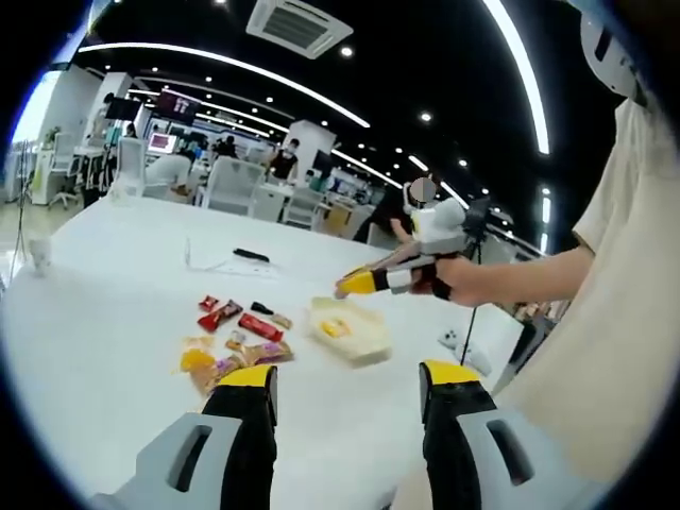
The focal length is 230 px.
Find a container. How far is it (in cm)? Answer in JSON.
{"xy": [349, 328], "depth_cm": 50.2}
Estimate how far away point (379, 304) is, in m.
0.716
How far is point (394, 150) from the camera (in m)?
5.160
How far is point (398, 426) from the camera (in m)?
0.280
